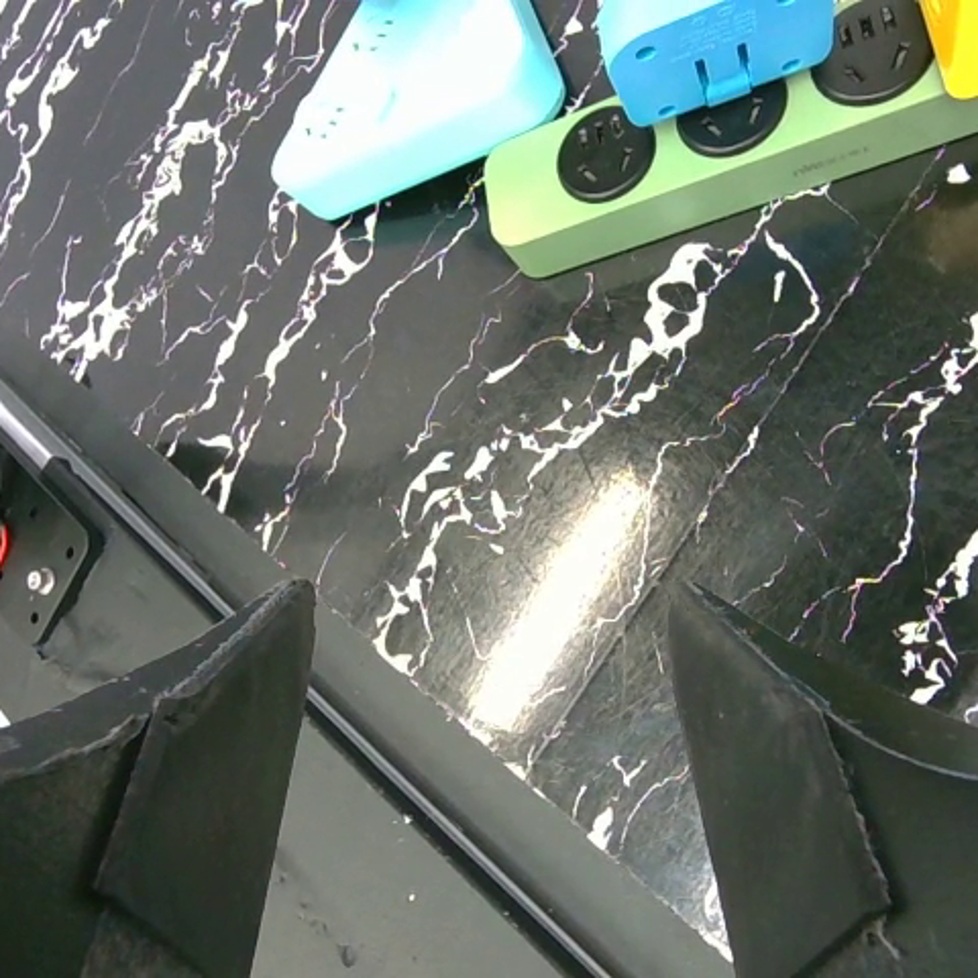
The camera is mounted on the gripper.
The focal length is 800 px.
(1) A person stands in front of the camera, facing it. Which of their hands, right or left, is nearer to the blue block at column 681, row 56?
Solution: left
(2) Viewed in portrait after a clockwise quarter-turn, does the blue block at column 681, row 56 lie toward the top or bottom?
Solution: bottom
